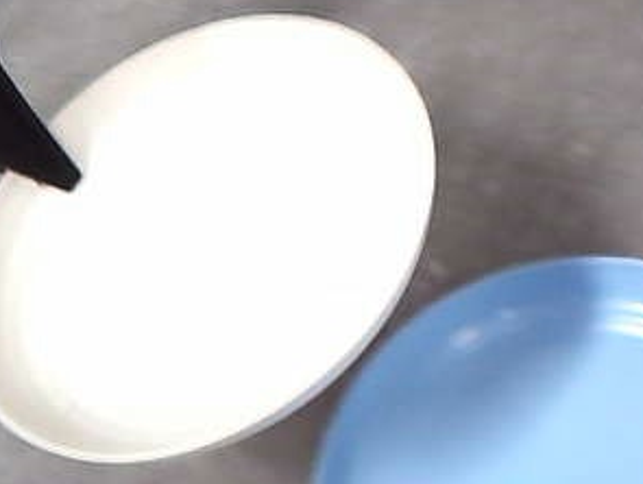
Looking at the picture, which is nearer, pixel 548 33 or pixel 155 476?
pixel 155 476

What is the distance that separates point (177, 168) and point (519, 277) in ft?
0.497

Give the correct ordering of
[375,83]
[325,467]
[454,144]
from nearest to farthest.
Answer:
[375,83]
[325,467]
[454,144]

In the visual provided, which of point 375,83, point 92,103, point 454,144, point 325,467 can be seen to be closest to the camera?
point 375,83

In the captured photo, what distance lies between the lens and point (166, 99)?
42.3 centimetres

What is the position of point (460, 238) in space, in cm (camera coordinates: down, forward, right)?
(-0.1, 47.2, 6.7)

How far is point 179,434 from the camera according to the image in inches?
13.38

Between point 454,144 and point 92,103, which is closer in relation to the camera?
point 92,103

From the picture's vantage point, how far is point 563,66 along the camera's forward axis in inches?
20.37

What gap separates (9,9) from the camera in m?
0.737

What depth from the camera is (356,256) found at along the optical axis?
35.5 cm

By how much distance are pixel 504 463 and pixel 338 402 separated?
8.5cm

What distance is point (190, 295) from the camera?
38.6 centimetres

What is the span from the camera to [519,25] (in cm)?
54.6

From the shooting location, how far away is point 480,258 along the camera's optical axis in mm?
462

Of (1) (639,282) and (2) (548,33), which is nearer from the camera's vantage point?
(1) (639,282)

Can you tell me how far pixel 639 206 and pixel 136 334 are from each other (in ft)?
0.761

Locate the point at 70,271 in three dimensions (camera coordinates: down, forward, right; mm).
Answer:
(12, 410, -105)

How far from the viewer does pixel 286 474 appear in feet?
1.400

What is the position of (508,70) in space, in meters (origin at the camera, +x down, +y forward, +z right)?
(-0.089, 0.528, 0.098)

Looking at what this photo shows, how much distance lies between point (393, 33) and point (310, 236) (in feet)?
0.784

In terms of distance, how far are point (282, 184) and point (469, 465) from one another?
0.448 ft

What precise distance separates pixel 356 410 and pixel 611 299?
4.53 inches
